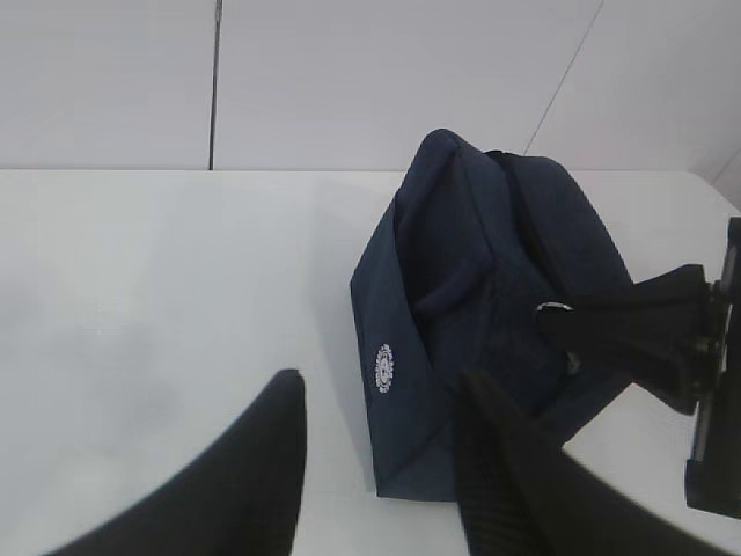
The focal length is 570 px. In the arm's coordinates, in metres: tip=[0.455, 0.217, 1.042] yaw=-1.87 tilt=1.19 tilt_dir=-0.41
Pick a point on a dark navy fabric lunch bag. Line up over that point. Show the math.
Dark navy fabric lunch bag: at (463, 291)
Where the gripper would land: below the image
Offset right in the image ≈ 0.084 m
Offset up in the image ≈ 0.158 m
Image right, in the arm's axes = (cos(yaw), sin(yaw)) = (cos(-1.87), sin(-1.87)) = (-0.295, -0.956)
Image up, in the arm's axes = (-sin(yaw), cos(yaw)) = (0.956, -0.295)
Move = offset right × image right + offset up × image up = 0.084 × (-0.295, -0.956) + 0.158 × (0.956, -0.295) = (0.126, -0.127) m
Target = tip + move = (0.455, 0.217) + (0.126, -0.127) = (0.581, 0.090) m
Distance to move = √(0.126² + (-0.127)²) = 0.179 m
Lined up before the move (within 0.02 m)? 0.179 ≥ 0.02, so no
